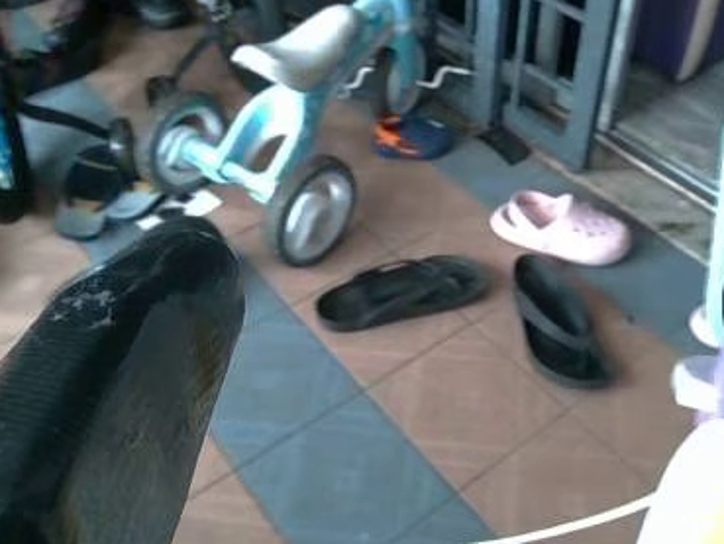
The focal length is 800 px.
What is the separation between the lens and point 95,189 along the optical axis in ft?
4.418

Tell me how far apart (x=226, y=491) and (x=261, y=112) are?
57.7cm

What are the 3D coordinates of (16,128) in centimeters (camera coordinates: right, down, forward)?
(-54.2, -22.8, 131.1)

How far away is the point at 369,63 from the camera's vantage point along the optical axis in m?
1.401

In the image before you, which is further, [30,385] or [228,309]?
[228,309]

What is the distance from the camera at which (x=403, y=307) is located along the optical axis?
115.7cm

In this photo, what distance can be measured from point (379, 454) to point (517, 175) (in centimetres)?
57.2

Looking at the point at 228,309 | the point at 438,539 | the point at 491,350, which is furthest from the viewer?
the point at 491,350

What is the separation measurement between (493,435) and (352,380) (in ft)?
0.675

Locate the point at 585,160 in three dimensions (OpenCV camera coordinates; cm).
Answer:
(38.4, -19.1, 134.1)

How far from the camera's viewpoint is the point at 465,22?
4.558ft

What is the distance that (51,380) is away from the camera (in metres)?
0.067

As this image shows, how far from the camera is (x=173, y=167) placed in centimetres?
131.6

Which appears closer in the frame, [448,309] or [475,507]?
[475,507]

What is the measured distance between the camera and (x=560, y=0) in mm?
1237

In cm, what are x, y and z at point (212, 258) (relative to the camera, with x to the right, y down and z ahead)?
(-1.7, -0.2, 9.3)

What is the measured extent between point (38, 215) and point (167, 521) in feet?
4.483

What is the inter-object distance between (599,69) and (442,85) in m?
0.330

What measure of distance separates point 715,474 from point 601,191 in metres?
1.076

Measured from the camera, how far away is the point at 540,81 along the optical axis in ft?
4.450

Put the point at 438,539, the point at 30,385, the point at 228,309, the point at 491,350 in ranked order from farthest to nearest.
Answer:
the point at 491,350
the point at 438,539
the point at 228,309
the point at 30,385

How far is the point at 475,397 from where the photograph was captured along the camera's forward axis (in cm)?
107.9
